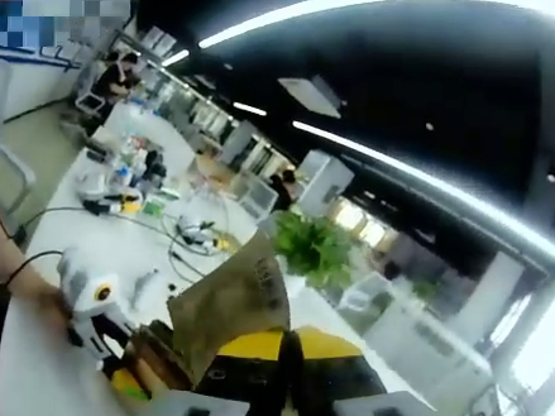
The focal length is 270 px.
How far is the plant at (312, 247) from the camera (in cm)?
102.4
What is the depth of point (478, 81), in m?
1.787
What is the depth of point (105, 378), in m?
0.264
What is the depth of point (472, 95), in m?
2.000
